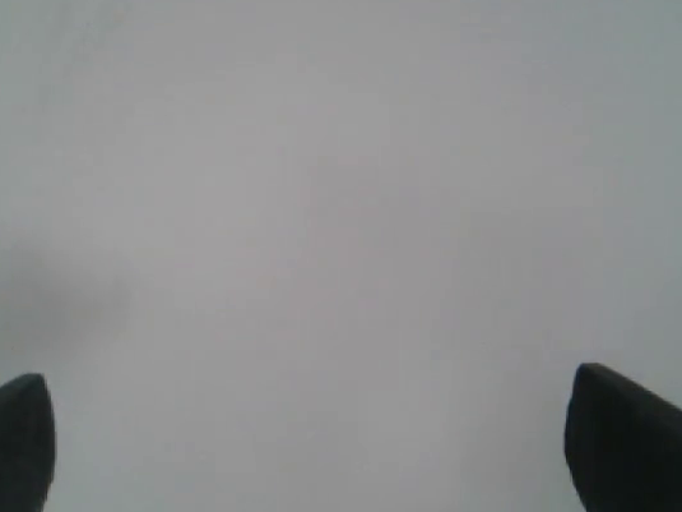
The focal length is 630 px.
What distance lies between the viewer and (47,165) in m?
0.367

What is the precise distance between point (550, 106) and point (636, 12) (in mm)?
82

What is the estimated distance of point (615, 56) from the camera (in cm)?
39.7

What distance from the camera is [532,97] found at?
1.286ft

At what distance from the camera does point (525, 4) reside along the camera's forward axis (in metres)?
0.394

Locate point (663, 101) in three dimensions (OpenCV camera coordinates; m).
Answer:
(0.199, -0.096, 0.398)

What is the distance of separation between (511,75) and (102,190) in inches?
10.16

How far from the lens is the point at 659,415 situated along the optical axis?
9.6 centimetres

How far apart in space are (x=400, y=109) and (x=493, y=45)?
7.1 cm

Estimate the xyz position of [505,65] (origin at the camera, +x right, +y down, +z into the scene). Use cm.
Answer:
(10.1, -11.7, 39.1)

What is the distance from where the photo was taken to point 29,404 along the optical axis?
109 mm

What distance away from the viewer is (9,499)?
103mm

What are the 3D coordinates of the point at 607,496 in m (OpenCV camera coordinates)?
(0.045, 0.041, 0.111)

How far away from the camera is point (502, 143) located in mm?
389

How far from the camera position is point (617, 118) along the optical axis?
0.396 m
